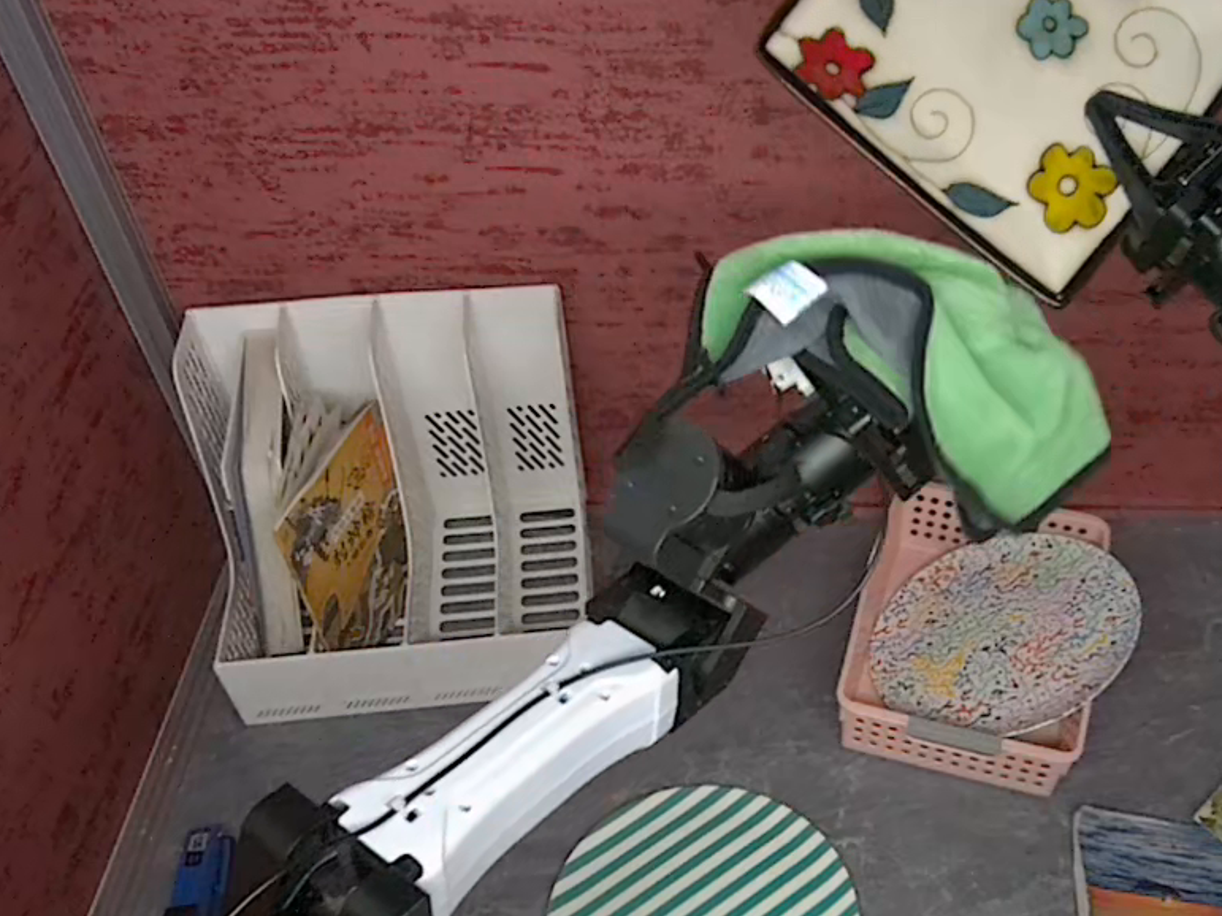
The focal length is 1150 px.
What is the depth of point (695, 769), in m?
1.03
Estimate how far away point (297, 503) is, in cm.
91.7
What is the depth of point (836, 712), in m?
1.00
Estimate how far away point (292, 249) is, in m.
1.02
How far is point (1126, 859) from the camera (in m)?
0.97
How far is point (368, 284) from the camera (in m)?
1.05
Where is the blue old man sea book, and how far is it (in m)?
(1172, 908), 0.934 m
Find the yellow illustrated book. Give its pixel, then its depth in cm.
(347, 533), 100.4 cm
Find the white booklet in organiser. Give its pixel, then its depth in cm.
(259, 439), 95.2 cm
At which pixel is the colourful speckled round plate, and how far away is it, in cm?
(994, 633), 107.4 cm
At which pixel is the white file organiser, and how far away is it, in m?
(347, 465), 0.977 m
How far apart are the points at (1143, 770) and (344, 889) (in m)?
0.75
